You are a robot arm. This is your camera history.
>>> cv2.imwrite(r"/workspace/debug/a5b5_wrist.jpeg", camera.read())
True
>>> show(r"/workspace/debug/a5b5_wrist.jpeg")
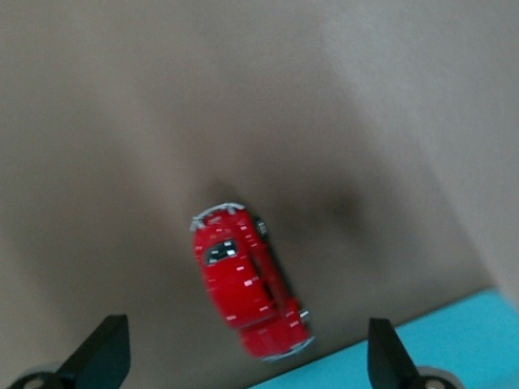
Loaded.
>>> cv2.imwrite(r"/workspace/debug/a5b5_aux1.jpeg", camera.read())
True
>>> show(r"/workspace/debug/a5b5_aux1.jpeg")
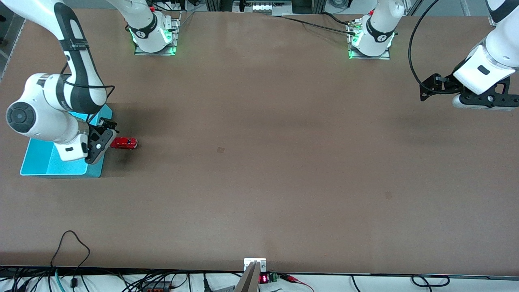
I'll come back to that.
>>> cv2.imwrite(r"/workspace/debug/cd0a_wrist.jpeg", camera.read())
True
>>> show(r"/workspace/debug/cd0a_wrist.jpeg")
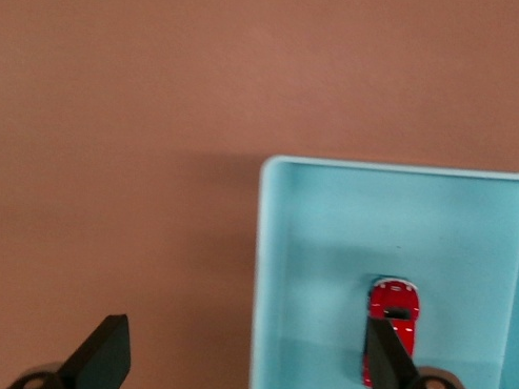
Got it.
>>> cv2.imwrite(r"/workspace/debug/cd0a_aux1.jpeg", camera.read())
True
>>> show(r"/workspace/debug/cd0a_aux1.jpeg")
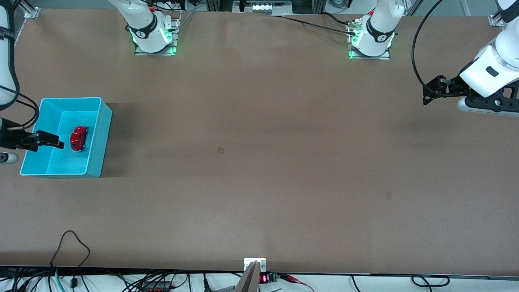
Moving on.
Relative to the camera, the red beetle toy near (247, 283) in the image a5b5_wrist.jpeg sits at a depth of 24.7 centimeters.
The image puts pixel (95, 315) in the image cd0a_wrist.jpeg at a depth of 45.0 centimeters.
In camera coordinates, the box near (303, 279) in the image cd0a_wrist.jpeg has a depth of 40.4 centimeters.
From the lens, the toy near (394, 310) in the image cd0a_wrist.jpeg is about 35.9 centimeters away.
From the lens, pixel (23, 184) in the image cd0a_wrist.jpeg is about 43.8 centimeters away.
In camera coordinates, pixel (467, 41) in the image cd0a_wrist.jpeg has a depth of 33.8 centimeters.
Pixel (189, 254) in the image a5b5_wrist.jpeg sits 29.3 centimeters from the camera.
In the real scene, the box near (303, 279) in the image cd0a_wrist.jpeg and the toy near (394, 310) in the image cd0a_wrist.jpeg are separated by 9.1 centimeters, point to point.
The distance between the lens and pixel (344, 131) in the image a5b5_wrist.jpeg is 25.2 centimeters.
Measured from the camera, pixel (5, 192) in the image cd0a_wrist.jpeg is 44.3 centimeters away.
